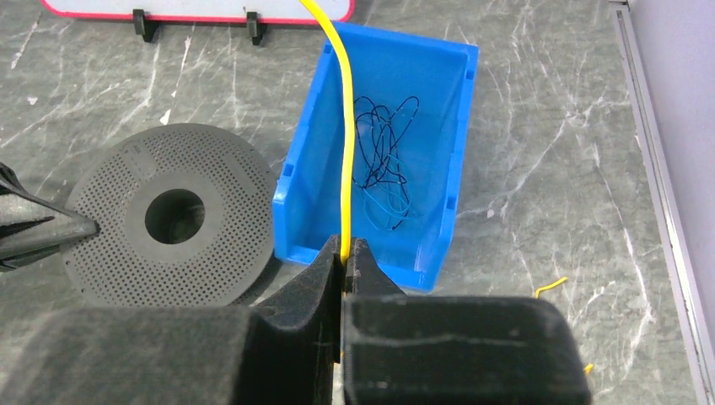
- the blue bin depth (from camera): 31.6 cm.
- closer: pixel [235, 74] or pixel [331, 251]: Pixel [331, 251].
